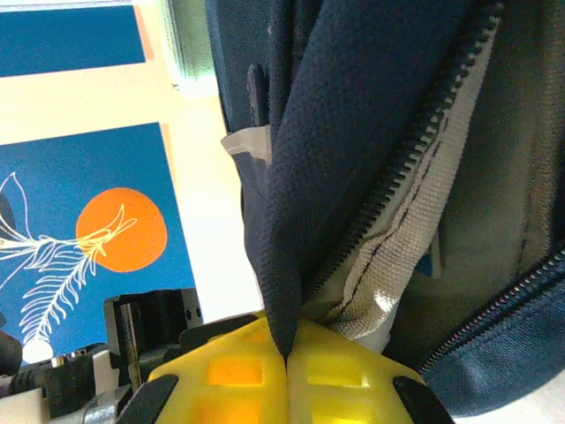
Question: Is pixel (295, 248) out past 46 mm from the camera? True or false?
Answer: True

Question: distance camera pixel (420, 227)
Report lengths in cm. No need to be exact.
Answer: 8

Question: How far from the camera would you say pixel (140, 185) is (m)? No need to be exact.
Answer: 0.65

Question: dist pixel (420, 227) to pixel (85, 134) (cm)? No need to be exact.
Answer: 68

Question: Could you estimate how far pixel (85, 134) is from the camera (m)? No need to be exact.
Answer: 0.62

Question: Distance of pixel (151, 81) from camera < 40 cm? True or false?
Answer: False

